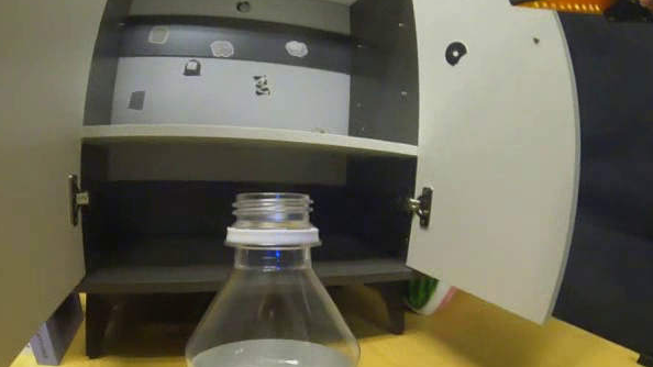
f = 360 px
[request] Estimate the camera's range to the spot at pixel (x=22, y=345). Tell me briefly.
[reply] The distance from the camera to the spot at pixel (x=22, y=345) is 0.152 m.
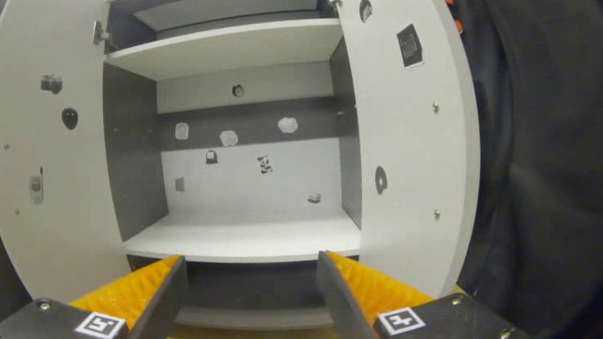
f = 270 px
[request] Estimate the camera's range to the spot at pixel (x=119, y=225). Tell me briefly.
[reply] The distance from the camera to the spot at pixel (x=119, y=225) is 0.428 m.
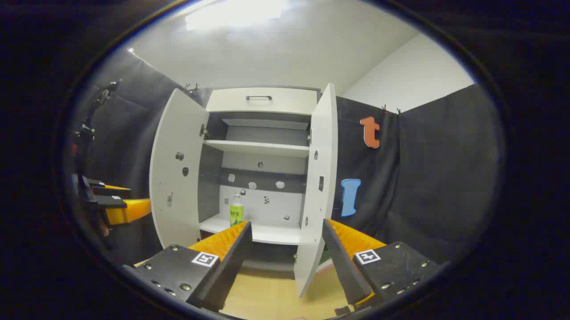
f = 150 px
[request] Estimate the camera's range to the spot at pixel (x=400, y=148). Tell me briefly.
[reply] The distance from the camera to the spot at pixel (x=400, y=148) is 0.892 m.
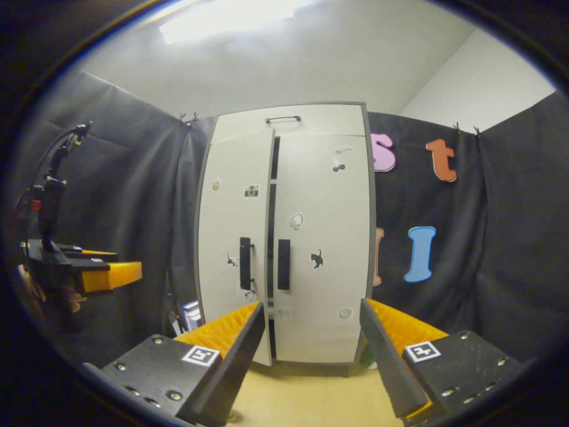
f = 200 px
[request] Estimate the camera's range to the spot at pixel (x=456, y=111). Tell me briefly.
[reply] The distance from the camera to the spot at pixel (x=456, y=111) is 0.918 m.
